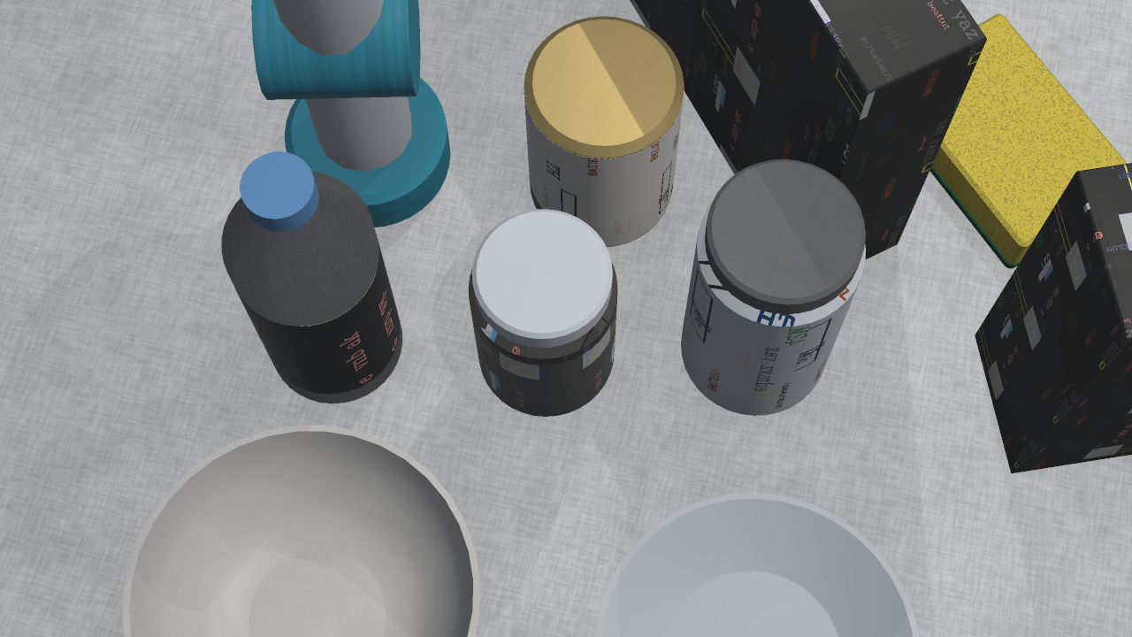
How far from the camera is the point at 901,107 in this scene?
2.299ft

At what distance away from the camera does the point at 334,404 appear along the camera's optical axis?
0.842m

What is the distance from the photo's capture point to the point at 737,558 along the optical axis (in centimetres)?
80.6

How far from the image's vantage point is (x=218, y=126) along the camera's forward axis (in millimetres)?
898

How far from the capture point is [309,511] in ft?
2.663

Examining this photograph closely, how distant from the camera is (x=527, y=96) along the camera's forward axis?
78.2 centimetres

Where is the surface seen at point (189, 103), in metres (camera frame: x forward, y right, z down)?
(0.903, -0.200, -0.114)

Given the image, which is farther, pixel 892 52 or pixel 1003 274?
pixel 1003 274

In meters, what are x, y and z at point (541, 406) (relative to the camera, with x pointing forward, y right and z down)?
(0.818, -0.012, 0.042)

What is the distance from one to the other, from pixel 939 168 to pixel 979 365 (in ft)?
0.344

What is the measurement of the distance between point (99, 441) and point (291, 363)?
117 mm

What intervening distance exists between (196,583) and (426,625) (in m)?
0.109

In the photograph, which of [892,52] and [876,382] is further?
[876,382]

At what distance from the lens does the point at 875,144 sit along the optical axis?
2.379 feet

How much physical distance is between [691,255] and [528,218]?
0.456 ft

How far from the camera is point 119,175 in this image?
88.8 cm
